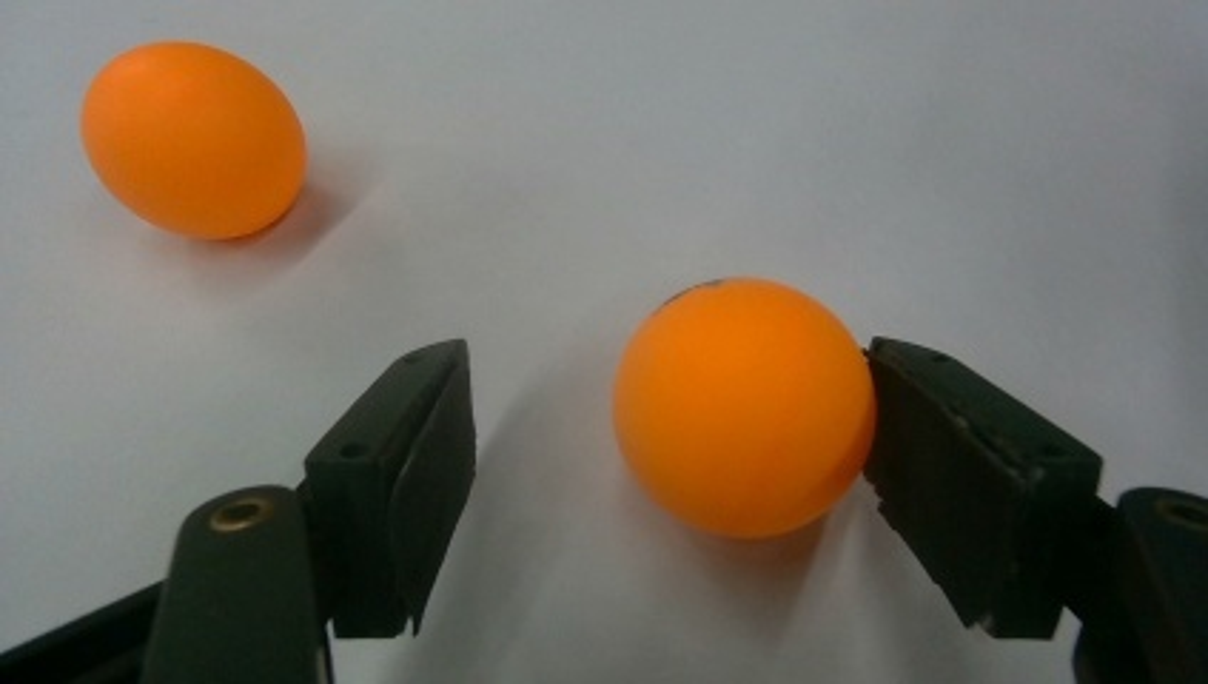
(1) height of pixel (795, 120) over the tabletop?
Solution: 0.0 centimeters.
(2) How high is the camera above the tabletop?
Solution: 10.8 centimeters.
